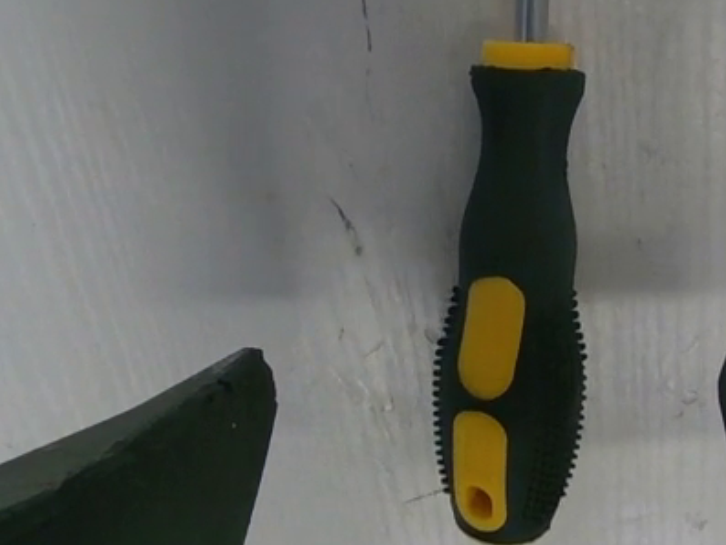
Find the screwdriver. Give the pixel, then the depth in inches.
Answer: 514,355, 5.6 in
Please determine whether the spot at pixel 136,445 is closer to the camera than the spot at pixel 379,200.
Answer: yep
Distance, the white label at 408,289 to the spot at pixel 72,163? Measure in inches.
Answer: not visible
